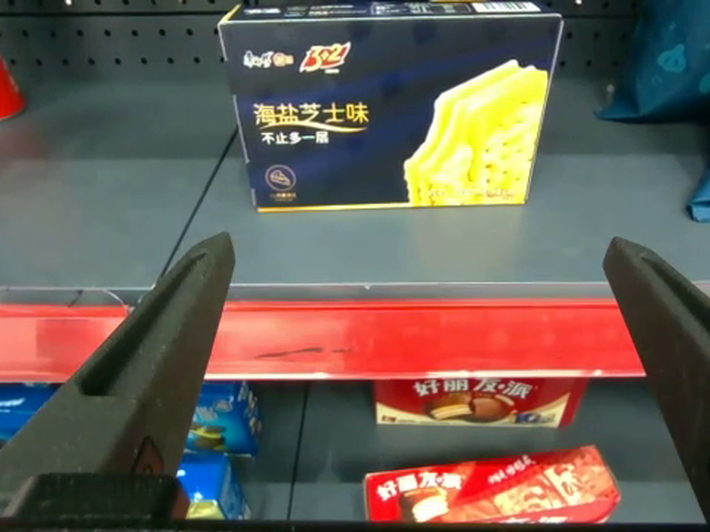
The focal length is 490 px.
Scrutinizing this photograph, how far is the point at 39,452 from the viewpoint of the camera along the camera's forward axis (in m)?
0.07

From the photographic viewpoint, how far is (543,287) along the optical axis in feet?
0.78

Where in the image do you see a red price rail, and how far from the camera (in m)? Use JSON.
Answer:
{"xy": [391, 340], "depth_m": 0.248}

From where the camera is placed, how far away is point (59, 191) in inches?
12.87

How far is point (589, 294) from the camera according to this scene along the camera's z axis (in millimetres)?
237

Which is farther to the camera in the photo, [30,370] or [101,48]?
[101,48]

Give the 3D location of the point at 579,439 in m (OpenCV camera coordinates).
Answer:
(0.276, 0.214, 0.578)

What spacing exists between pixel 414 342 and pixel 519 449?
0.41 m

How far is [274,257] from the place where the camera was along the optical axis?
263 mm

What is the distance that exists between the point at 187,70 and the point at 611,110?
0.39m

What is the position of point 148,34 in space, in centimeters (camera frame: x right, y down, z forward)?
(-18.9, -21.3, 45.6)

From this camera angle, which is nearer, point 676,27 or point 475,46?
point 475,46

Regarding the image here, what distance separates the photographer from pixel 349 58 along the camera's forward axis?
258mm

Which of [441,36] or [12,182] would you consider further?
[12,182]

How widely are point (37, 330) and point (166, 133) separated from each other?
0.633ft

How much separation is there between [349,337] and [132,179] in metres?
0.20

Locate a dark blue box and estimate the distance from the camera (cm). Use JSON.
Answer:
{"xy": [391, 111], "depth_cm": 27.4}

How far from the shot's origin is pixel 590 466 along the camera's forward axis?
0.50m

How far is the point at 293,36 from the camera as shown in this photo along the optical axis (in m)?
0.25
